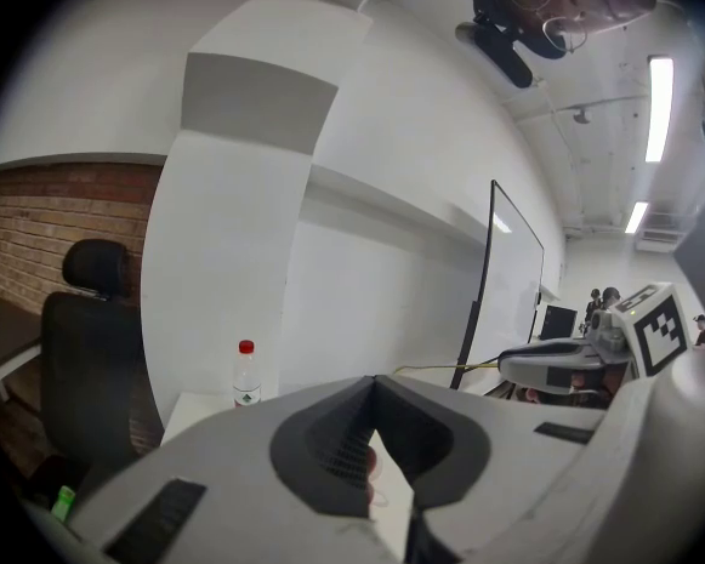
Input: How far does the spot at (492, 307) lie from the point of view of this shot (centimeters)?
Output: Approximately 67.9 cm.
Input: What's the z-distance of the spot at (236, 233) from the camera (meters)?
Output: Approximately 0.394 m.
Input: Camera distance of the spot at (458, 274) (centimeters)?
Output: Approximately 100.0 cm.
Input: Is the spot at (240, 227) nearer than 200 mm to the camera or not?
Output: Nope.
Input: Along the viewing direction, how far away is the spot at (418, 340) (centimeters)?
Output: Approximately 92.1 cm.
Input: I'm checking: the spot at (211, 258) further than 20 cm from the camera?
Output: Yep.
